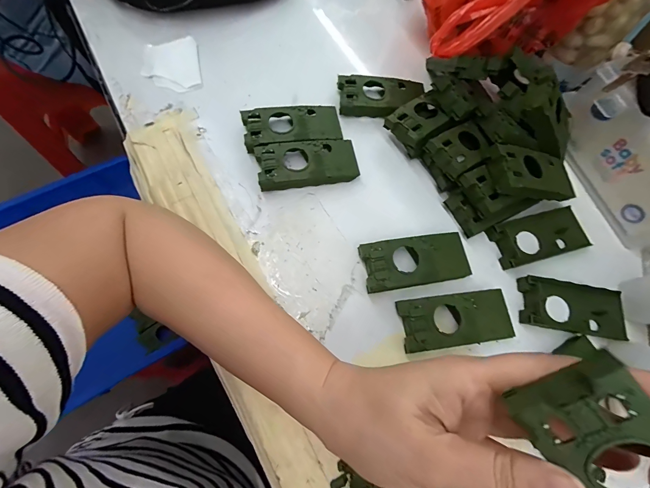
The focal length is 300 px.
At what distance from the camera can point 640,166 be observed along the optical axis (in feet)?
0.95

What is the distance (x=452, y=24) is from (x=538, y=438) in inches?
12.60

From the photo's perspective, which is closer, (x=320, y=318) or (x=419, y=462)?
(x=419, y=462)

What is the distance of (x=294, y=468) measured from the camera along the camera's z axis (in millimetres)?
237

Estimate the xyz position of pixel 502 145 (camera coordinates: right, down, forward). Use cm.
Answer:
(16.6, -9.2, 28.0)

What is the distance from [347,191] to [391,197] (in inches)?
1.90

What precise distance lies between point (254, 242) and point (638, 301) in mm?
374

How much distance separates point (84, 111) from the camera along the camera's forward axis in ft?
3.04

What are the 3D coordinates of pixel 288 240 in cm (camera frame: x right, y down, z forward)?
(-3.7, -0.4, 29.7)

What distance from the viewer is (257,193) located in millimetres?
312

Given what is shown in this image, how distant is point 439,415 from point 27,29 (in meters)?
0.85

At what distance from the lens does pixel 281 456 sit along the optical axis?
0.785 ft

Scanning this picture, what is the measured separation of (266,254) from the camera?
0.29m

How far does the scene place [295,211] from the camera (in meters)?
0.31

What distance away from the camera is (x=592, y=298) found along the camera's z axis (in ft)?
0.97

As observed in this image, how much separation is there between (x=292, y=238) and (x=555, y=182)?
0.27 meters

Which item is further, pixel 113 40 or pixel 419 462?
pixel 113 40

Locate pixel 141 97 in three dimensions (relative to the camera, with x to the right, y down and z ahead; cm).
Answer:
(-20.6, -16.5, 33.6)

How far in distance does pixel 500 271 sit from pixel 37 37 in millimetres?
839

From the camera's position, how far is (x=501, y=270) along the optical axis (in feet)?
1.00

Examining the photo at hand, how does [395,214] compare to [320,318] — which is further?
[395,214]

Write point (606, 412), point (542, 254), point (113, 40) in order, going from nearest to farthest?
point (606, 412) < point (542, 254) < point (113, 40)

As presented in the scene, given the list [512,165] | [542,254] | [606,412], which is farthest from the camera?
[542,254]
